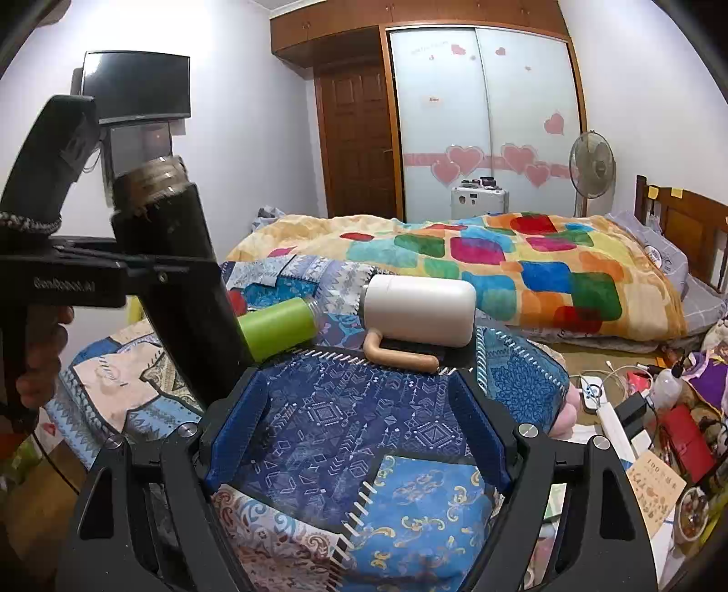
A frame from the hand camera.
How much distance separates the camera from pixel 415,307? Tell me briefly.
Pixel 415,307 sits 322 millimetres from the camera.
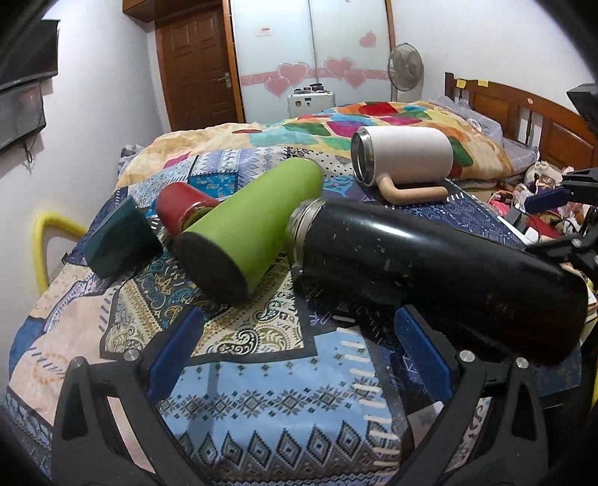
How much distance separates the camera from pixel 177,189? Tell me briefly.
Pixel 177,189 sits 232 millimetres from the camera.
